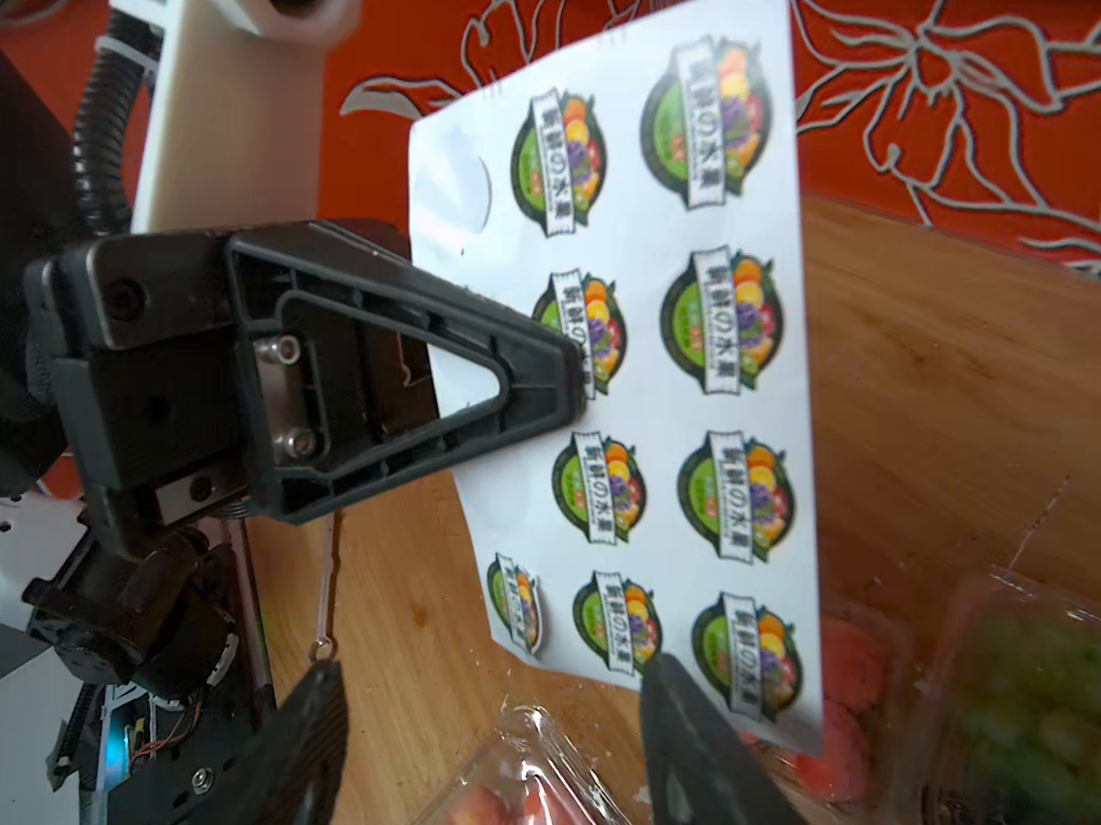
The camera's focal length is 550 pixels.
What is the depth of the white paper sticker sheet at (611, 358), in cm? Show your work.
True size ≈ 13.4 cm
Edge pixels: (595, 37), (629, 686)
Size in pixels = √((629 − 595)² + (686 − 37)²) = 650 px
Distance = focal length × true size ÷ size in pixels = 550 × 13.4 ÷ 650 = 11.3 cm
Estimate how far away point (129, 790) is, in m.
0.379
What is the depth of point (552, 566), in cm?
13.8
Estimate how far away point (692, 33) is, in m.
0.095
